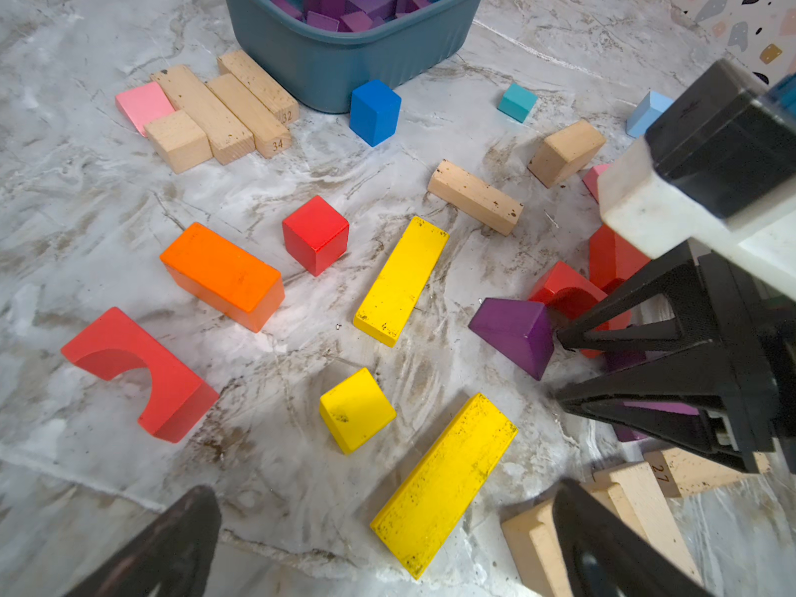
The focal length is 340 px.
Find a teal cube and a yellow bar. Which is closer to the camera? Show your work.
Teal cube: at (519, 100), depth ≈ 31.9 cm
Yellow bar: at (413, 525), depth ≈ 15.7 cm
Comparison: 15.7 < 31.9
Closer to the camera: yellow bar
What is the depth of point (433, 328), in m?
0.218
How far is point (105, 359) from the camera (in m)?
0.158
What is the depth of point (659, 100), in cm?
33.7
